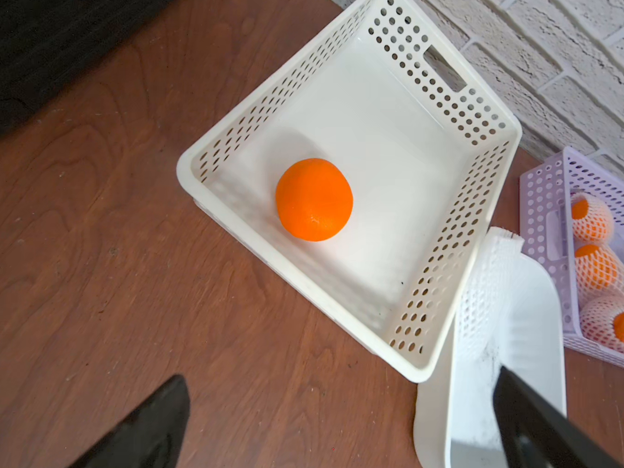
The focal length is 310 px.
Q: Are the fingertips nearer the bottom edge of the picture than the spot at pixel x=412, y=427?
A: No.
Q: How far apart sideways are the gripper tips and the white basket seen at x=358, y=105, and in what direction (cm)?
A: 1.9 cm right or so.
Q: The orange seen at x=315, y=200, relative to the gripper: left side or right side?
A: From what I can see, left.
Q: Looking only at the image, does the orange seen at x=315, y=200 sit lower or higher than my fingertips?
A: The orange seen at x=315, y=200 is higher in the image.
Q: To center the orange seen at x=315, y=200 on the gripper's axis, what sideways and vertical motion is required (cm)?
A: Move the gripper 2.7 cm left and 3.8 cm down.
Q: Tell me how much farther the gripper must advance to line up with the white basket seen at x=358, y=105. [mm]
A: About 360 mm along the axis.
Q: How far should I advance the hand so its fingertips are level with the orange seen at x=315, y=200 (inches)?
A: Estimated 7.8 in.
